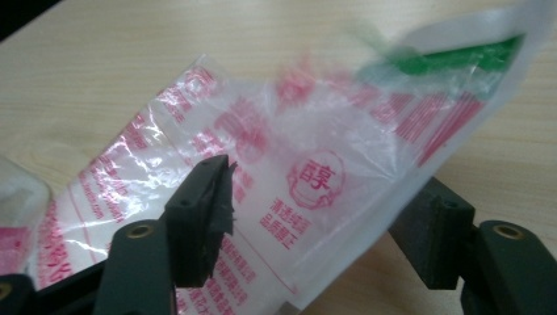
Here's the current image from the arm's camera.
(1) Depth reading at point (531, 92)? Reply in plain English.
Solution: The camera is separated from point (531, 92) by 15.0 cm.
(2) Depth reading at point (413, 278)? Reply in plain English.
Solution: Point (413, 278) lies at roughly 11.5 cm from the camera.
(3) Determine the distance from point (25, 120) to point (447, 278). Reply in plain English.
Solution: The distance from point (25, 120) to point (447, 278) is 37.6 cm.
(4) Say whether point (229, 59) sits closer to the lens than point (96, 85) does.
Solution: yes
